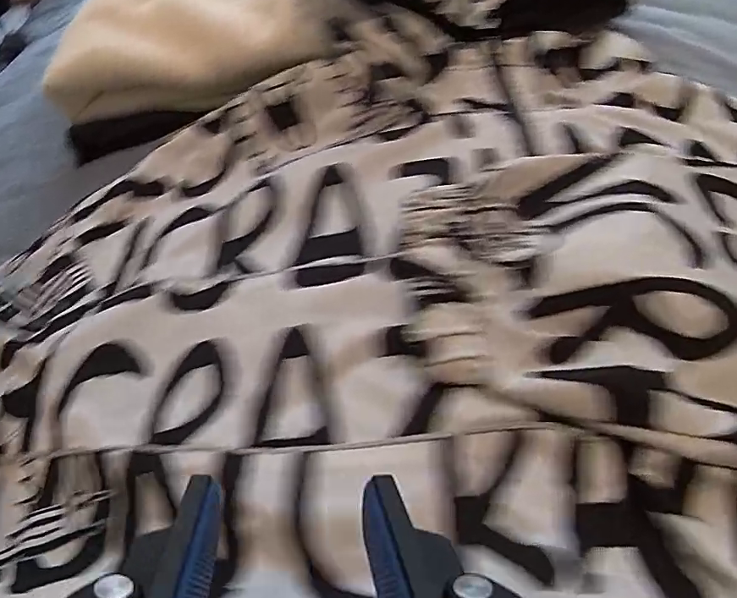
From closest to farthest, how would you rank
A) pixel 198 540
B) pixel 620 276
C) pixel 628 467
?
pixel 198 540 → pixel 628 467 → pixel 620 276

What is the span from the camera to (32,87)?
0.602m

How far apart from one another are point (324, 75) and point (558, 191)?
0.190 meters

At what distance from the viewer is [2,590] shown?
15.9 cm

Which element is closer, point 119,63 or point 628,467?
point 628,467

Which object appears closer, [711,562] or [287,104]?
[711,562]

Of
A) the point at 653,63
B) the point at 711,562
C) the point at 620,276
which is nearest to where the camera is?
the point at 711,562

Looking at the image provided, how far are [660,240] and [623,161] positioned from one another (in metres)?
0.079

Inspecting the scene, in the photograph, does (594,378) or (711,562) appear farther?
(594,378)

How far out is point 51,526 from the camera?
19.2cm

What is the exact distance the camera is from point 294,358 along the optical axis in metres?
0.237

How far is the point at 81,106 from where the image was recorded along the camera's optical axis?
0.394 m

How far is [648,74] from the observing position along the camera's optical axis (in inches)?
13.34

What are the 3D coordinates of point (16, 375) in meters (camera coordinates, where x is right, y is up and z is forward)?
(-0.197, -0.040, 0.240)

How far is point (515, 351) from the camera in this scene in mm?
216

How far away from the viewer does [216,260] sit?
0.289 meters

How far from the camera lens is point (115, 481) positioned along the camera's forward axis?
20.0 centimetres

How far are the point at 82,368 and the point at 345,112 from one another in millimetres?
248

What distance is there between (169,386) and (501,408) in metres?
0.154

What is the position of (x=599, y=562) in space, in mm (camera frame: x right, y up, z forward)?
(85, -88, 151)

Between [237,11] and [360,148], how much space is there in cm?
18.0

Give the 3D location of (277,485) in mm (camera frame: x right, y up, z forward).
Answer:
(-35, -74, 193)

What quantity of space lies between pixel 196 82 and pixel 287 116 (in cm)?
9.2
